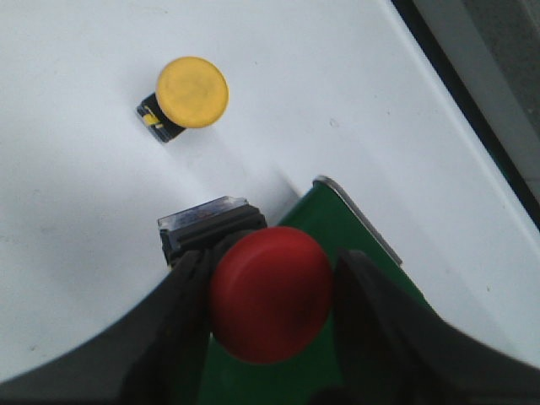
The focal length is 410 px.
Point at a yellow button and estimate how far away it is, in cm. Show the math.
Location: (191, 90)
Endpoints: (156, 92), (228, 92)
Size in pixels = 228 - 156 = 72 px
Physical size ~ 3.8 cm
Depth = focal length * physical size / size in pixels = 410 * 3.8 / 72 = 21.6 cm
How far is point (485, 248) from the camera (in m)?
0.408
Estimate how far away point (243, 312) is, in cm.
10.8
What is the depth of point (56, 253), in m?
0.258
